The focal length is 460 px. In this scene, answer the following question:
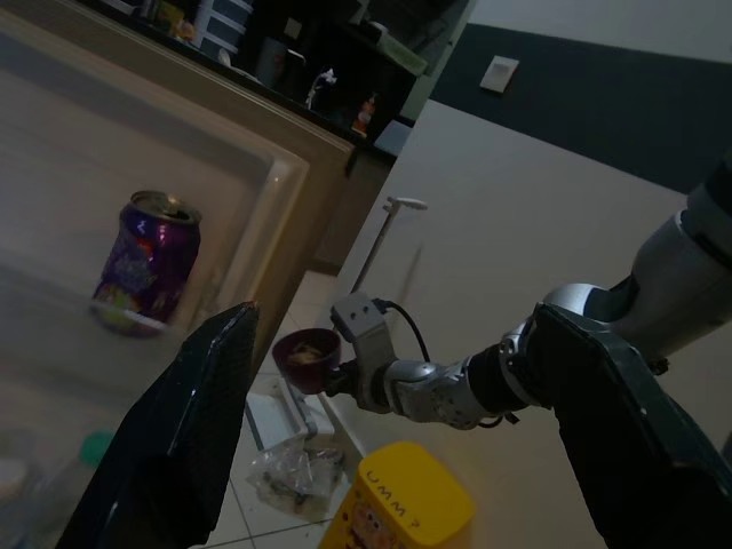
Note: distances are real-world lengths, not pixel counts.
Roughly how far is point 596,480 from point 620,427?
0.012 metres

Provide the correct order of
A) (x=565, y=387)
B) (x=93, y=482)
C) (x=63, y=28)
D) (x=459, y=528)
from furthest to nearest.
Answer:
(x=459, y=528) > (x=63, y=28) > (x=565, y=387) > (x=93, y=482)

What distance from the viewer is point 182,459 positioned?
0.221ft

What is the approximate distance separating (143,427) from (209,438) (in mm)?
12

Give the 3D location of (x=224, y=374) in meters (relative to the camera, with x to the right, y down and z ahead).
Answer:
(-0.028, 0.018, 0.086)

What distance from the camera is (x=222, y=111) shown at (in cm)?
37.3

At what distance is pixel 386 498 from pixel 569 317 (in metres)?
0.880

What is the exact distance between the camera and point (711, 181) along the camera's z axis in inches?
10.07

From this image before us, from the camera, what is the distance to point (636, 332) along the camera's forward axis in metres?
0.299

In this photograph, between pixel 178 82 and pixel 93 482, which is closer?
pixel 93 482

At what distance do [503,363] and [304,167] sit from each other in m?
0.233

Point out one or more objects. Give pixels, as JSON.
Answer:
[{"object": "cup", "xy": [305, 350]}, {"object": "crinkled clear wrapper", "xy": [285, 474]}]

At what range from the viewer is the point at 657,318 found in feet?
0.938

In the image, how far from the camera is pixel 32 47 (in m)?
0.316

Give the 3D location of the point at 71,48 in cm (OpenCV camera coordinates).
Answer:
(-21.5, -16.2, 32.4)

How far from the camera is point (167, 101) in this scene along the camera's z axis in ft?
1.171

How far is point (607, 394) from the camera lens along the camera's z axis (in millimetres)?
79

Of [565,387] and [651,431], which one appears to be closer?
[651,431]
